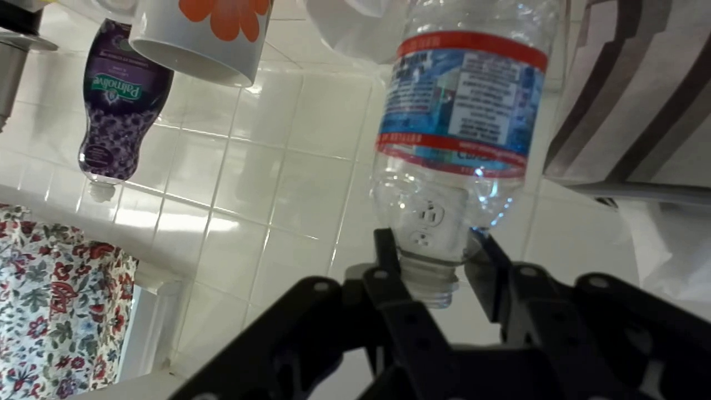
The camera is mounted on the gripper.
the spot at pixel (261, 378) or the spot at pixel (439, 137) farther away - The spot at pixel (439, 137)
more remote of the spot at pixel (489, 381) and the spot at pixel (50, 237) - The spot at pixel (50, 237)
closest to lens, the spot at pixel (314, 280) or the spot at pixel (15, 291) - The spot at pixel (314, 280)
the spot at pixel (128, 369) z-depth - 61.4 cm
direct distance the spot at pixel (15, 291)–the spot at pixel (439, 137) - 80.4 cm
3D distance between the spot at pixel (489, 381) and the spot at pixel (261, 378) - 4.7 cm
